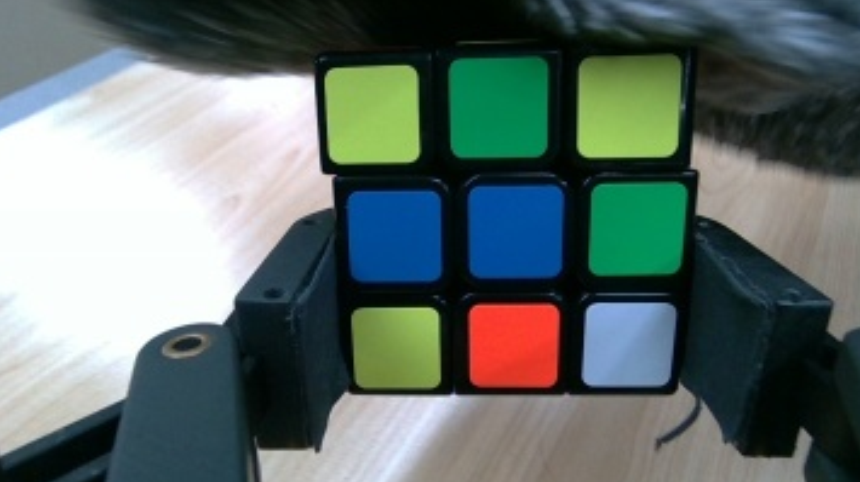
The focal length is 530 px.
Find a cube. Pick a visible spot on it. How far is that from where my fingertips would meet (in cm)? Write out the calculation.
Where the fingertips would meet: pixel (496, 246), depth ≈ 11.2 cm
Cube: pixel (505, 221), depth ≈ 8.6 cm
Forward = object depth − fingertip depth = 8.6 − 11.2 = -2.6 cm
Right of the fingertips ≈ -0.1 cm
Down from the fingertips ≈ -0.4 cm
Total distance = √(forward² + right² + down²) = √((-2.6)² + (-0.1)² + (-0.4)²) = 2.6 cm
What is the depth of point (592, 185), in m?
0.083
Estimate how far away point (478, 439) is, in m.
0.175
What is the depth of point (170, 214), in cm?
28.8
